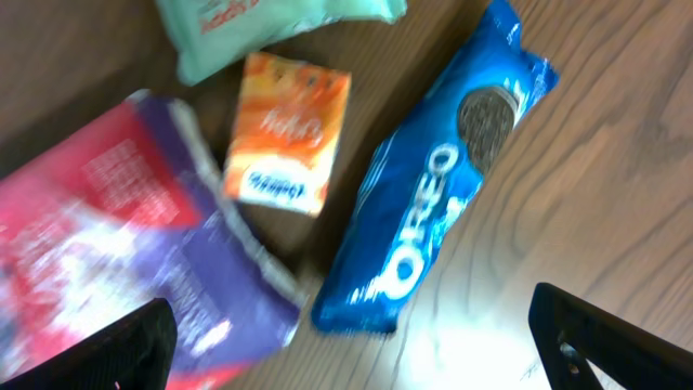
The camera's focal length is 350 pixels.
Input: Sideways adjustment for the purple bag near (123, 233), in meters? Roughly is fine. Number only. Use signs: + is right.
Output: -0.09
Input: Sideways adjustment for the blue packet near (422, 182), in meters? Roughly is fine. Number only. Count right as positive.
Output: 0.04
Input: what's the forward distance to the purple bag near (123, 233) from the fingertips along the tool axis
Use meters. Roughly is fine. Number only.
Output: 0.05
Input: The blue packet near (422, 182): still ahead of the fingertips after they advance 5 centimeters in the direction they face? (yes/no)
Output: Yes.
